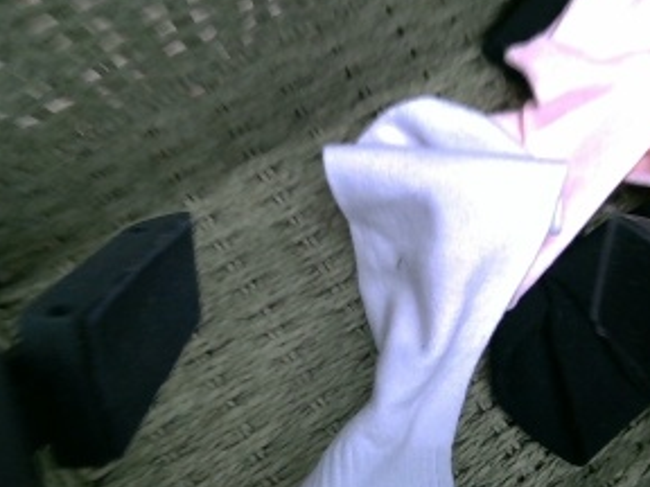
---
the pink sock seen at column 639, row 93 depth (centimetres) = 17.8
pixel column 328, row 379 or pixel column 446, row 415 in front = pixel column 446, row 415
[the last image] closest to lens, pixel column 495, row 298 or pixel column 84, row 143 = pixel column 495, row 298
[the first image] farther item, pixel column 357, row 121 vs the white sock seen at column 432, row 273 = pixel column 357, row 121
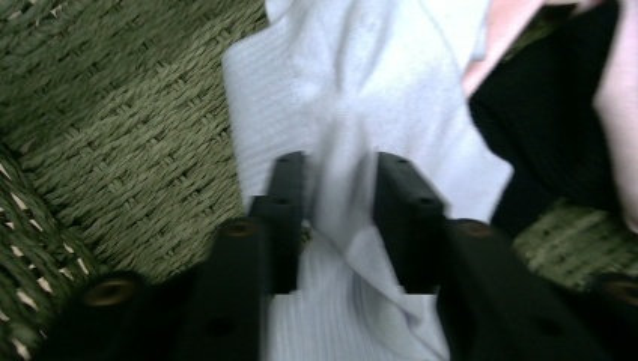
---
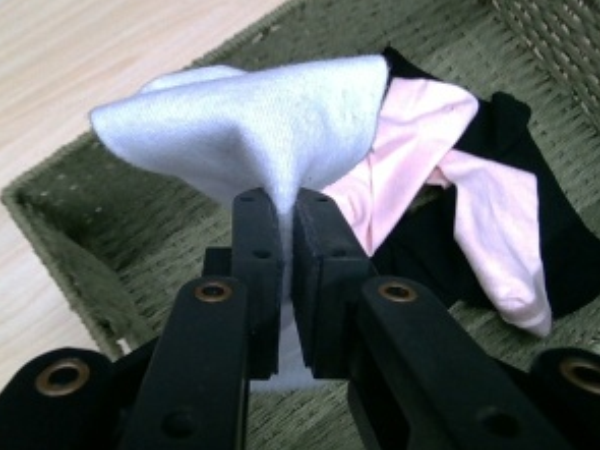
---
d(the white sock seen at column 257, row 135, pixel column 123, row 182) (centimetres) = 19.2
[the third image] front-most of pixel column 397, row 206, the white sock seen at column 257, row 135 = white sock seen at column 257, row 135
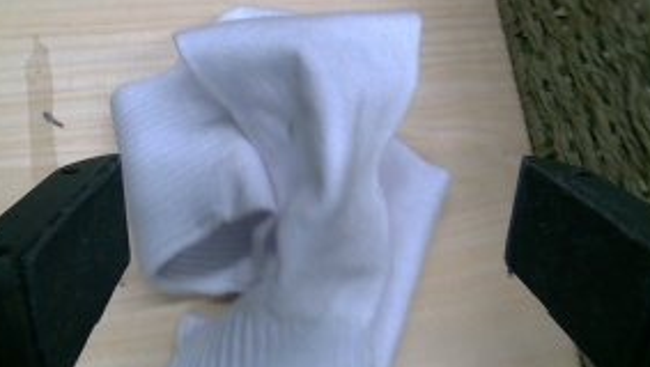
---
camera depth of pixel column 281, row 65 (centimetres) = 14.8
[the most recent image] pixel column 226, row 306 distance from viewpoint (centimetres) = 18.6
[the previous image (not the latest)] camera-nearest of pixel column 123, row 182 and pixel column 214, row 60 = pixel column 214, row 60
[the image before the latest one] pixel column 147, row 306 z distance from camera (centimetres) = 31.1
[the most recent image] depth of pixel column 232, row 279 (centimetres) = 17.9
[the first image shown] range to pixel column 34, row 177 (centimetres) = 18.8
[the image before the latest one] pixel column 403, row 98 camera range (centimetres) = 34.6
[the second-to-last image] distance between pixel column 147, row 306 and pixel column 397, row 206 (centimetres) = 19.5
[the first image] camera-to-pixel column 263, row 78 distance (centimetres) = 19.5
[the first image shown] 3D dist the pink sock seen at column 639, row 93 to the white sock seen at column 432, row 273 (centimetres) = 11.4
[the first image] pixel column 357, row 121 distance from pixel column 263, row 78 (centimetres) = 4.1
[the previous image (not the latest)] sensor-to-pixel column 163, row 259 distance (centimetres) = 31.8
